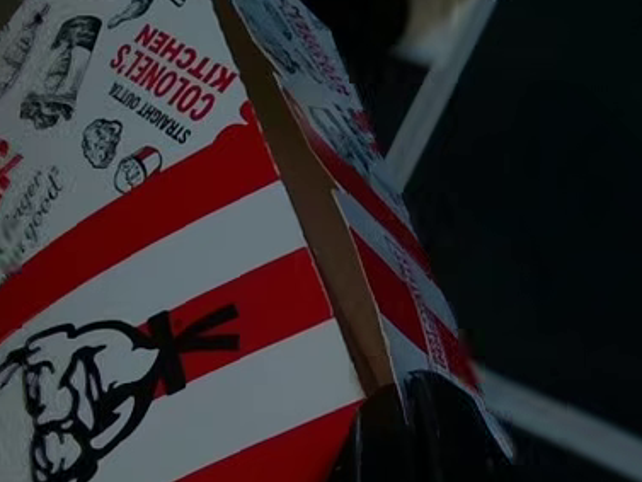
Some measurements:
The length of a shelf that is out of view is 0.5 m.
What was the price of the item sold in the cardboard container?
The price cannot be determined from the photo.
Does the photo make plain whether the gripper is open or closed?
No, its state is unclear.
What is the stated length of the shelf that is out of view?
0.5 m
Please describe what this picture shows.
The picture shows a dimly lit close-up of a tilted cardboard carton with red and white stripes, printed food drawings and a line-drawn face, against a dark background crossed by pale strips.
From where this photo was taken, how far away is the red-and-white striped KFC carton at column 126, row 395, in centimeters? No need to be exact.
13 centimetres
